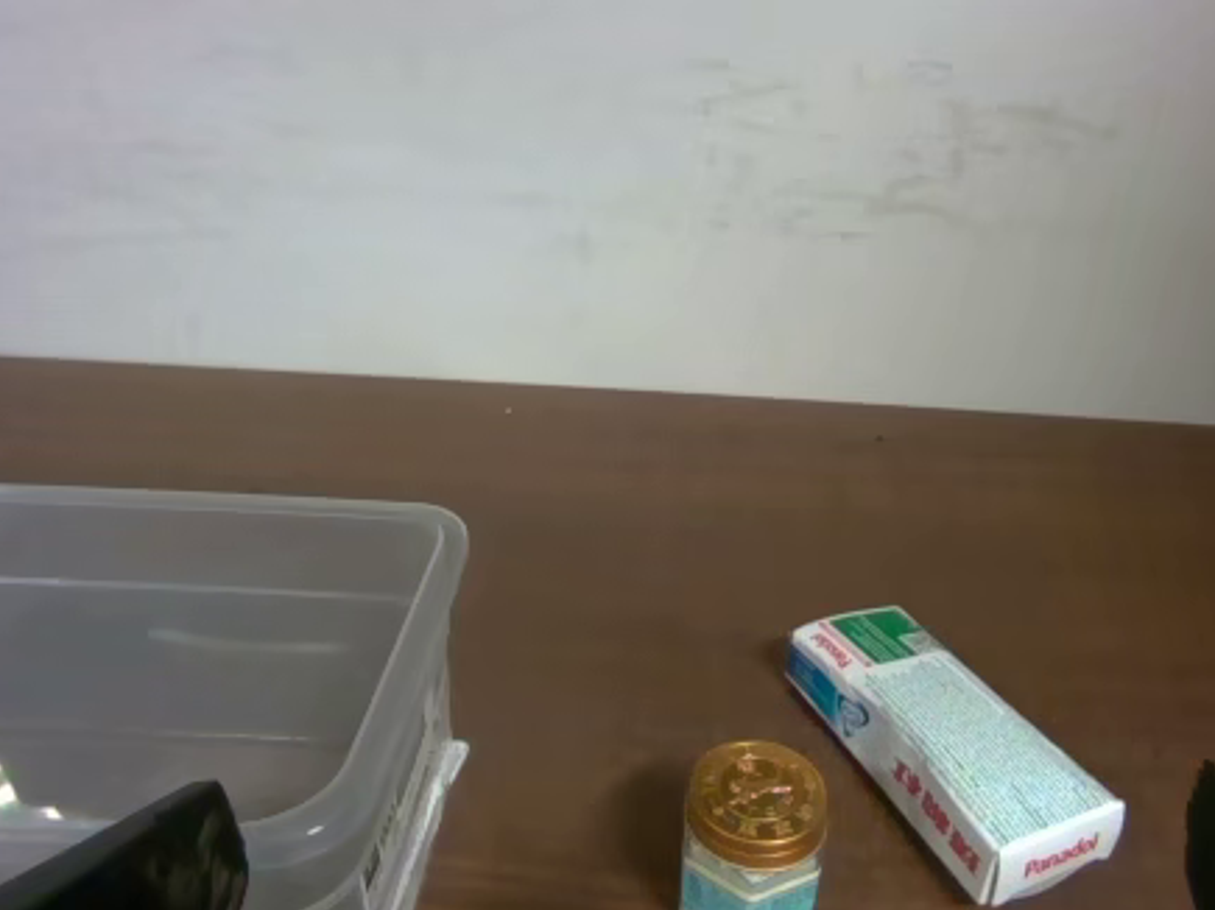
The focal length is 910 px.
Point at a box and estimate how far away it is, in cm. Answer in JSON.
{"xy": [1015, 819], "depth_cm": 27.3}
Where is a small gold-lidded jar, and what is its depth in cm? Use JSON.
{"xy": [755, 805], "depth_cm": 24.8}
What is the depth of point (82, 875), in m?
0.070
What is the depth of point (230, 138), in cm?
55.3
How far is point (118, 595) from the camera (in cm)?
29.5
